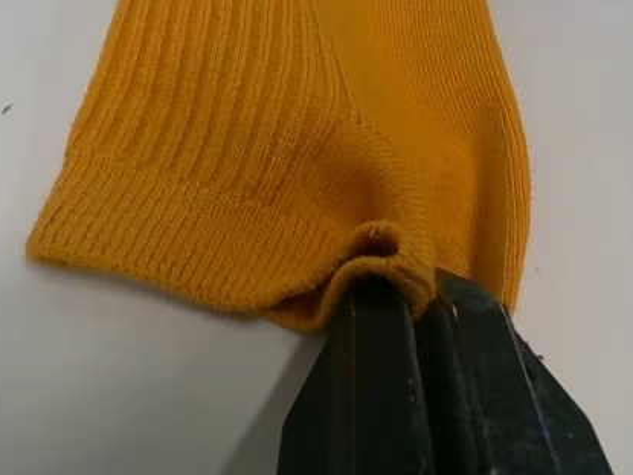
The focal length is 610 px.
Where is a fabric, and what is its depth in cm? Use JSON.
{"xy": [296, 124], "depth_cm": 10.3}
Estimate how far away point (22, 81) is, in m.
0.116
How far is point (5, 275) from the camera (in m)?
0.098
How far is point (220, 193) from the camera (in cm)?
9.9
